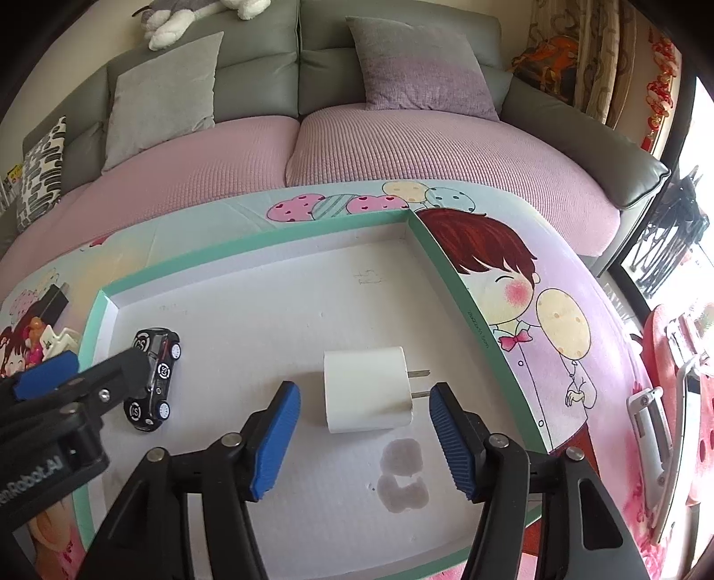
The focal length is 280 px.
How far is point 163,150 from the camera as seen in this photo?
17.60 inches

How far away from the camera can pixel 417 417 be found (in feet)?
0.486

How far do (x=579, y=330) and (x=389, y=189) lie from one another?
0.809ft

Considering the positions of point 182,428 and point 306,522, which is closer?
point 306,522

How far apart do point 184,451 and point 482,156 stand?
1.820 feet

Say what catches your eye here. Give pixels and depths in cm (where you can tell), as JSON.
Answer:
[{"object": "white tray floor", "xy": [277, 312], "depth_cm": 18.6}, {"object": "window", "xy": [701, 188]}]

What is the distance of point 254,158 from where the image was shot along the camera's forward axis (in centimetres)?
39.5

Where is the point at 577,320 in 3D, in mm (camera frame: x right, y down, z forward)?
(182, 5, 179)

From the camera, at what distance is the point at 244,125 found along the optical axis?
0.527 metres

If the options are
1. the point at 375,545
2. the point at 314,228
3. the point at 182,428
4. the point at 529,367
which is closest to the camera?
the point at 375,545

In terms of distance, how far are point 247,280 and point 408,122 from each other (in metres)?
0.495

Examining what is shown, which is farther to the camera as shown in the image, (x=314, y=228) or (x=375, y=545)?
(x=314, y=228)

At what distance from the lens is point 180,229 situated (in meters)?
0.253

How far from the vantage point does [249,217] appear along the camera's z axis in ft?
0.848

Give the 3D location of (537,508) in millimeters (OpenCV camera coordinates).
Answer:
(96, 106, 99)

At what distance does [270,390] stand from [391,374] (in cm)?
7.5

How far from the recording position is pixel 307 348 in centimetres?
17.2

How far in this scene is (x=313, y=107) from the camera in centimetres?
65.7
